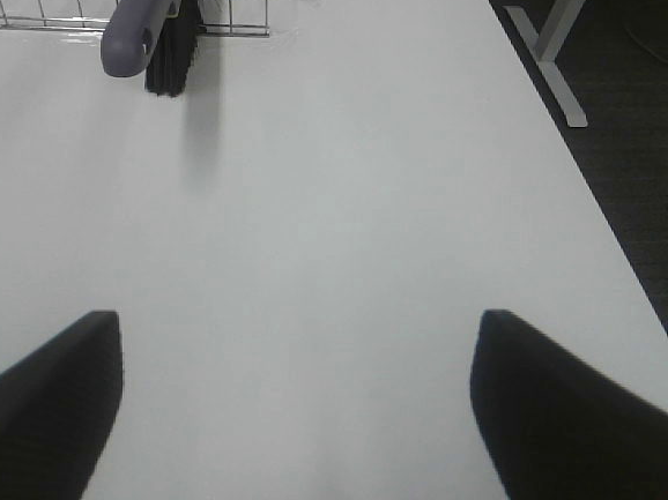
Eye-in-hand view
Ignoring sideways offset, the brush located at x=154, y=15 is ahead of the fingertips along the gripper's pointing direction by 11.8 inches.
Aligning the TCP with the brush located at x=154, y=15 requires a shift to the left.
